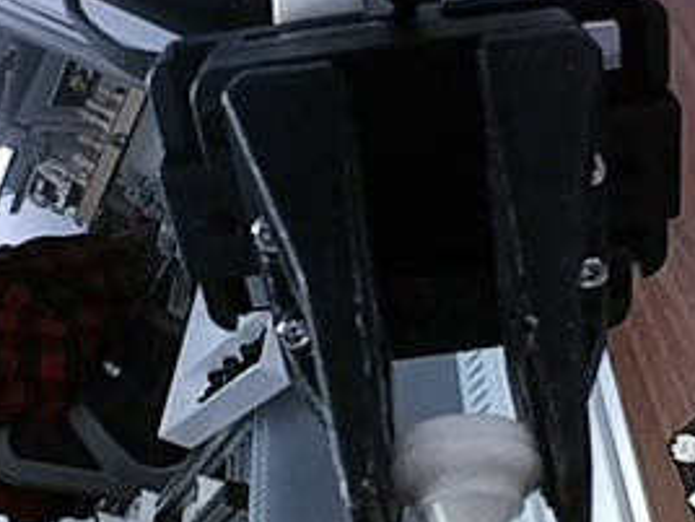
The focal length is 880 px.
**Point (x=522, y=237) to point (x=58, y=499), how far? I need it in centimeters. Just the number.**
170.4

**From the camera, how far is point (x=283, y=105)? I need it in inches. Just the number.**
5.4

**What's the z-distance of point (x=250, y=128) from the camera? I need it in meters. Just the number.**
0.137

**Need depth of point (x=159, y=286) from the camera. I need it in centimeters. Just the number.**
163.4

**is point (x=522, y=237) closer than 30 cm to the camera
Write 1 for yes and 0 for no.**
1

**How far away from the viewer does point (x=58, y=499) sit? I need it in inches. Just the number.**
64.7

